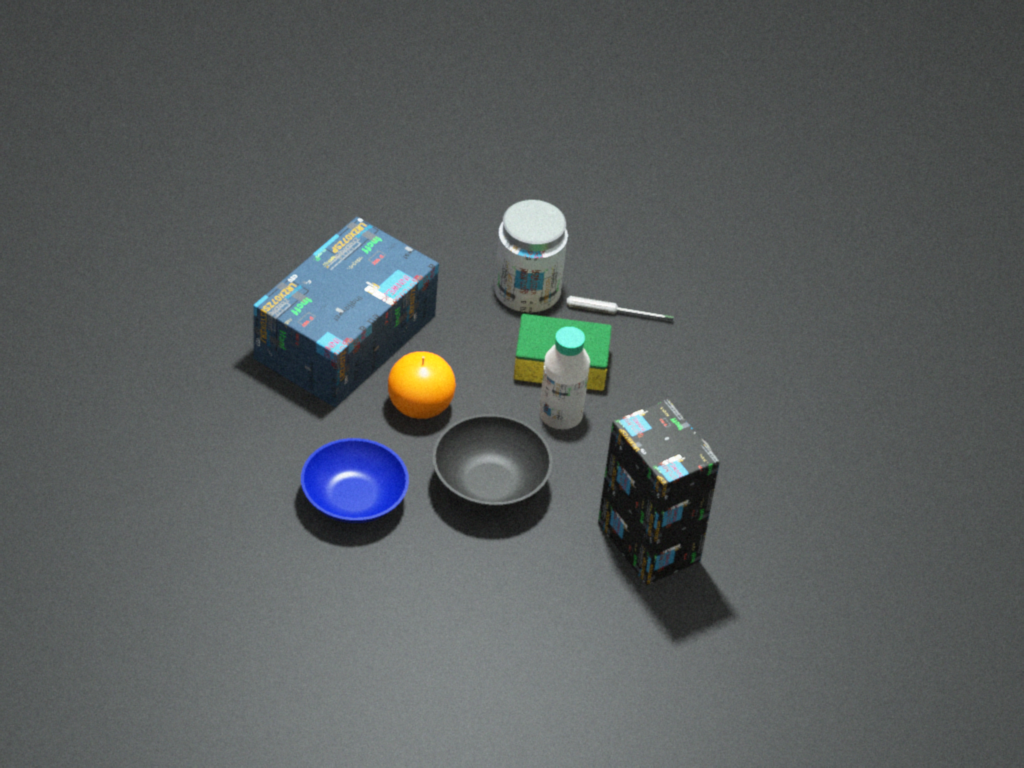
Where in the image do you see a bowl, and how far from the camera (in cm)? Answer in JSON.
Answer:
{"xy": [354, 480], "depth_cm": 278.8}

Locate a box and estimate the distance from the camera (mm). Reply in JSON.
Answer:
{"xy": [345, 311], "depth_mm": 2841}

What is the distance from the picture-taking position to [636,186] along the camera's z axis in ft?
10.264

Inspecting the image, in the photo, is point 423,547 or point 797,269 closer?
point 423,547

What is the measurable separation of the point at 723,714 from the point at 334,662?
15.14 inches

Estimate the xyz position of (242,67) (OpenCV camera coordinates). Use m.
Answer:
(-0.324, -0.380, 3.223)

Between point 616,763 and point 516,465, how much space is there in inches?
15.00

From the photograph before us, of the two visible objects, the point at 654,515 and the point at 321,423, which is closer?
the point at 654,515

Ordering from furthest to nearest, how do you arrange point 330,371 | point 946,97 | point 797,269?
point 946,97, point 797,269, point 330,371

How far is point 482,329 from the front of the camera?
295.4 cm

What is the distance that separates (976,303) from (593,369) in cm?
47.1

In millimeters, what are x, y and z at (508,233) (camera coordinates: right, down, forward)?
(-4, -163, 2905)

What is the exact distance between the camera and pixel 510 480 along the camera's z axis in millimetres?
2803

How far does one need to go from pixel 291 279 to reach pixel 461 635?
454 mm

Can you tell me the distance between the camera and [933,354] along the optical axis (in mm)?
2977

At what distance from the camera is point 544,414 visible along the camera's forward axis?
285.9 centimetres

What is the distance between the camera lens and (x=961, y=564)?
9.100 feet

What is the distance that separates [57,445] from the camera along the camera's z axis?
2798 millimetres

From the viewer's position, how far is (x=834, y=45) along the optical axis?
332.8 centimetres
